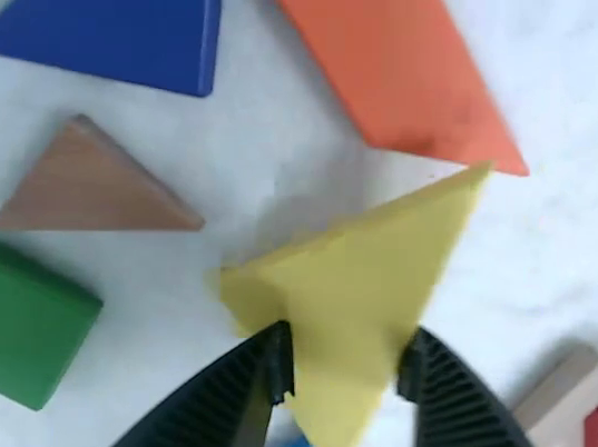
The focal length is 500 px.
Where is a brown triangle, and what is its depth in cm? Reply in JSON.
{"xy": [88, 184], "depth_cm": 9.4}
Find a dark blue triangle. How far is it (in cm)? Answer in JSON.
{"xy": [121, 33], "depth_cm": 7.6}
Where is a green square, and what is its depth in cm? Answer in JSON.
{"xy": [15, 318], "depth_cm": 10.4}
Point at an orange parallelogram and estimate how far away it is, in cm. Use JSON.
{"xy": [403, 71], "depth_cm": 8.3}
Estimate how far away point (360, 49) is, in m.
0.08
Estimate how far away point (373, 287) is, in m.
0.09
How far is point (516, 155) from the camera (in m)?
0.09
